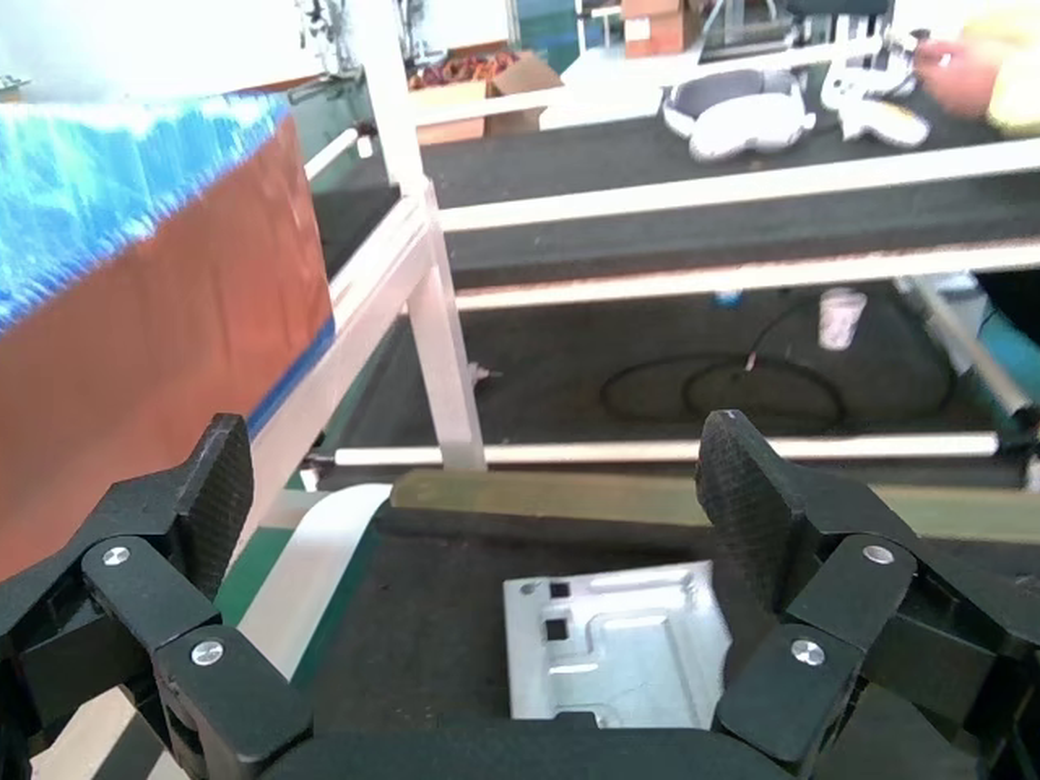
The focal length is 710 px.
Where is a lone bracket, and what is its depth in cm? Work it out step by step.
Position in the image: (611, 644)
Opposite edges: (508, 655), (730, 642)
Apparent size = √((730 − 508)² + (655 − 642)²) = 222 px
Physical size ≈ 11.8 cm
Distance from the camera = focal length × physical size / apparent size = 710 × 11.8 / 222 = 37.7 cm
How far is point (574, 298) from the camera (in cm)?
92.9
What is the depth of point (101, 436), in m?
0.168
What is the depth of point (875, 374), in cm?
116.8
